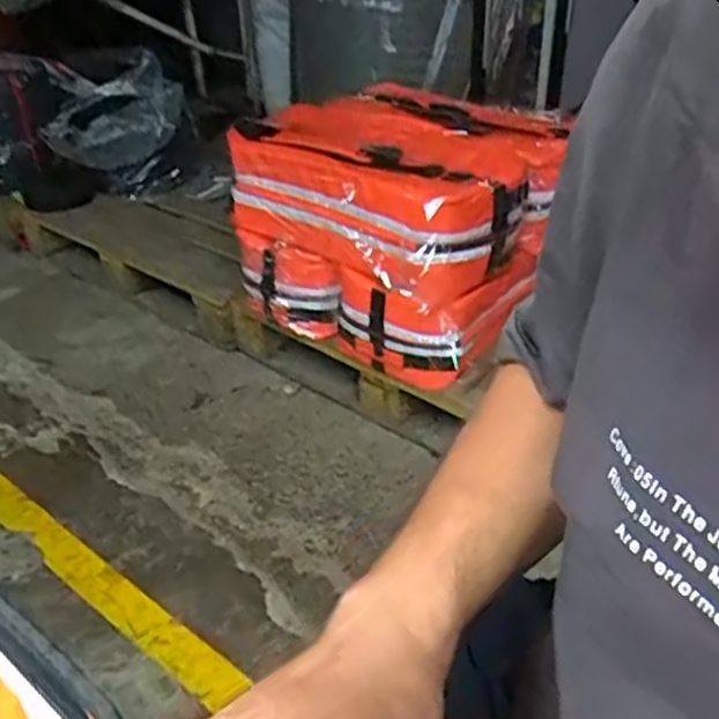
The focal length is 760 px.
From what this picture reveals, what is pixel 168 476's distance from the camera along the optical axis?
1676 millimetres

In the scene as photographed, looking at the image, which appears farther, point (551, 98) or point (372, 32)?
point (551, 98)

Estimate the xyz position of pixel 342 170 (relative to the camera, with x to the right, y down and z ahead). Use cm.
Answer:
(-3.3, -37.2, 149.7)

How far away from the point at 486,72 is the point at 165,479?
1524 millimetres

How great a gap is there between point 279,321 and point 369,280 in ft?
0.934

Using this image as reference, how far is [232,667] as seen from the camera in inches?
52.15

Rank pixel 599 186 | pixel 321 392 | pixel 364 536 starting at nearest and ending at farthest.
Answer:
1. pixel 599 186
2. pixel 364 536
3. pixel 321 392

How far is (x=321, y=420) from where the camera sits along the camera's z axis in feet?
5.875

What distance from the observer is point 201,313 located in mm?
2070

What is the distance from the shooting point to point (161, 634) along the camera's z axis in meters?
1.362

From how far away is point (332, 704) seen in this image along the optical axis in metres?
0.277

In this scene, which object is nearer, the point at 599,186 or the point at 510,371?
the point at 599,186

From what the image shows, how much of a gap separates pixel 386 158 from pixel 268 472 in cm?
71.8

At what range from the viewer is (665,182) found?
0.855 feet

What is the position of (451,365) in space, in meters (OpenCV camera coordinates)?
(0.191, 0.013, 1.580)

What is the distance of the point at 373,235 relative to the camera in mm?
1488

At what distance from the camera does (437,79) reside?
222.0 centimetres

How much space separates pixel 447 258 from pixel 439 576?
1.128 meters

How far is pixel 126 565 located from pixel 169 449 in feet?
1.094

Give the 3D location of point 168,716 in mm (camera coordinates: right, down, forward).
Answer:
(-317, 591, 1261)

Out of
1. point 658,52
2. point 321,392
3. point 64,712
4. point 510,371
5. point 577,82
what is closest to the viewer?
point 658,52

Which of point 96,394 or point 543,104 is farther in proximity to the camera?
point 543,104

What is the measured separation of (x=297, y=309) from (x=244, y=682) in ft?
2.612
